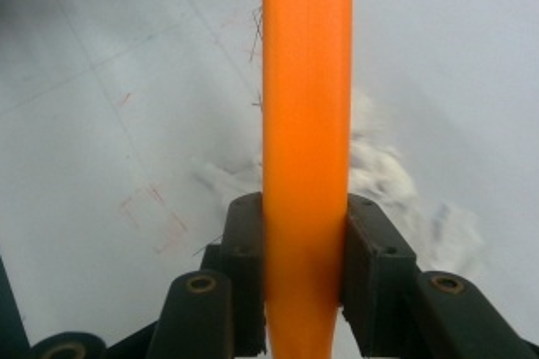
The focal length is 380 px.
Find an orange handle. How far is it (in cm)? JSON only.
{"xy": [306, 21], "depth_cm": 8.4}
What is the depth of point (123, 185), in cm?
25.2
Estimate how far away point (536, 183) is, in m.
0.232
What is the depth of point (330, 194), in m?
0.090
